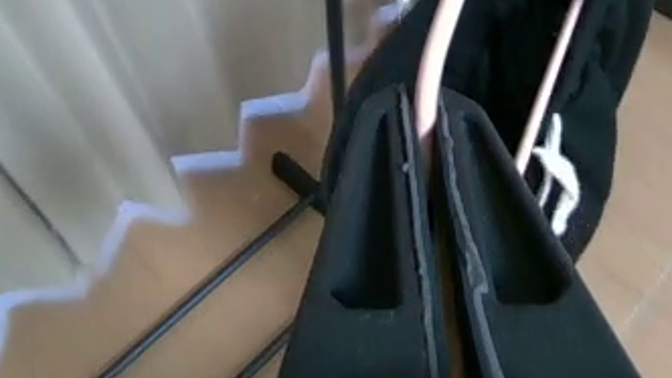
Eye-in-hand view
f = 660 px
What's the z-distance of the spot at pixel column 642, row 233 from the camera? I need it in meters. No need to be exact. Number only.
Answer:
1.2
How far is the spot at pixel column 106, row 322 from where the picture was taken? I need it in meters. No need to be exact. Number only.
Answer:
1.2
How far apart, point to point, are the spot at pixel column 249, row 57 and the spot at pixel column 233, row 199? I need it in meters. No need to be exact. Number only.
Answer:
0.3
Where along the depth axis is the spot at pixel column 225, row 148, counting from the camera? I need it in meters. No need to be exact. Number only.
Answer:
1.3
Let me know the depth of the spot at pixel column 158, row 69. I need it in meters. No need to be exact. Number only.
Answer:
1.0
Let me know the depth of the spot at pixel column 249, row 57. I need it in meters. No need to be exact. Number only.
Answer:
1.2
